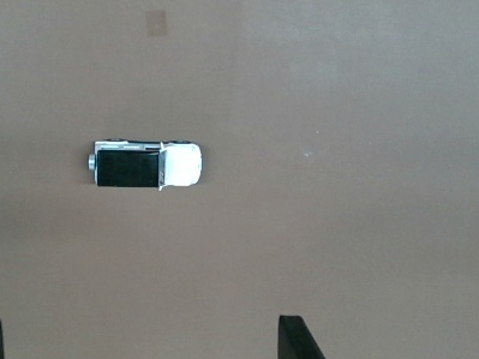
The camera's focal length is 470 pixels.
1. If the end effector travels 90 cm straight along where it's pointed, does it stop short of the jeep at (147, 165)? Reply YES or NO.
NO.
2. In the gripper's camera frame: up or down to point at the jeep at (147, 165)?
Up.
